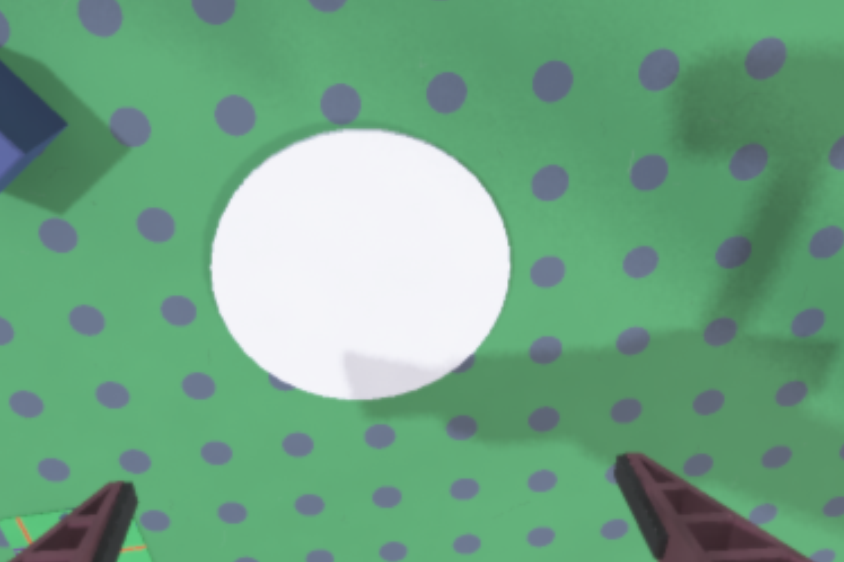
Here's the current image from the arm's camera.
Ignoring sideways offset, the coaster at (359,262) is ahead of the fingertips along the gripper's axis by 3.5 inches.
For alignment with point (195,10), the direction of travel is left.
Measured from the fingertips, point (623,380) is 5.6 inches away.
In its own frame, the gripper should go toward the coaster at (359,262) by 0.1 inches left and 0.4 inches up.
